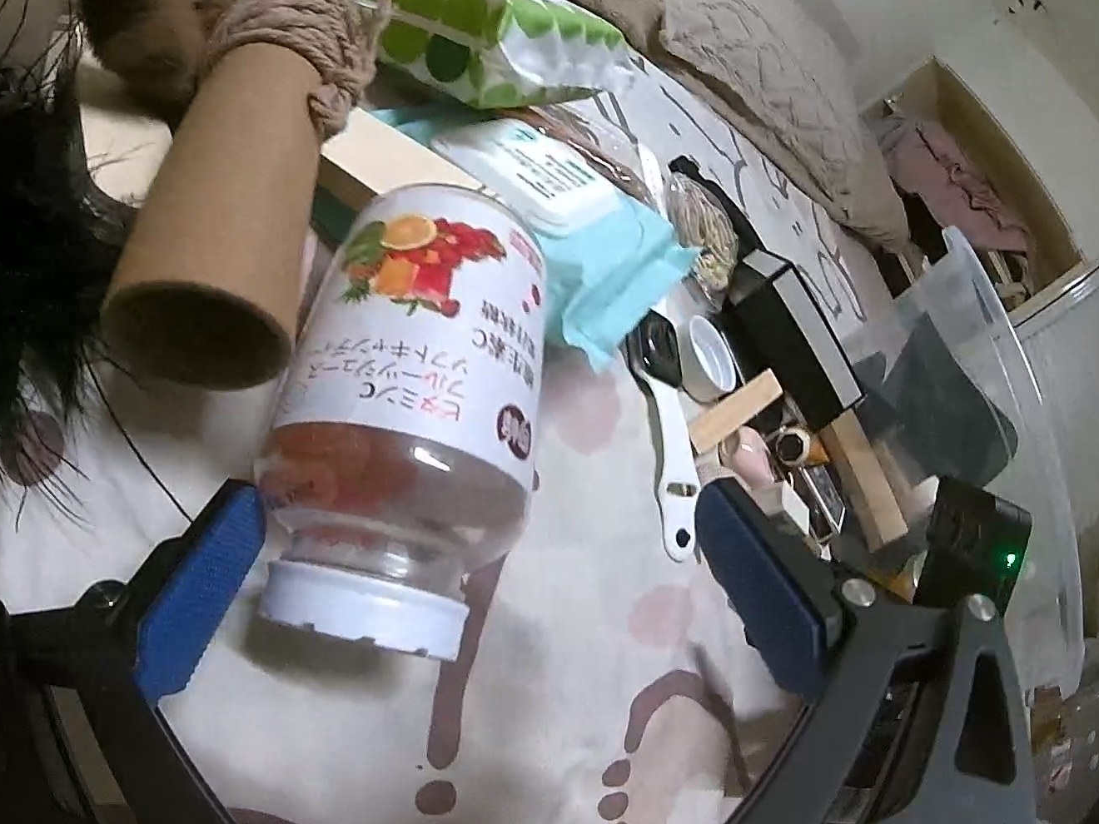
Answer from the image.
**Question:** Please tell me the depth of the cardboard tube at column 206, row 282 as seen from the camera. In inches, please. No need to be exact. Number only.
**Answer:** 3

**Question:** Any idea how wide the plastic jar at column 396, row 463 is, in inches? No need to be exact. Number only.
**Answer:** 2

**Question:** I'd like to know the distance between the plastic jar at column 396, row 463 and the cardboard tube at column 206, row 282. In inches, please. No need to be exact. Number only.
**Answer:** 2

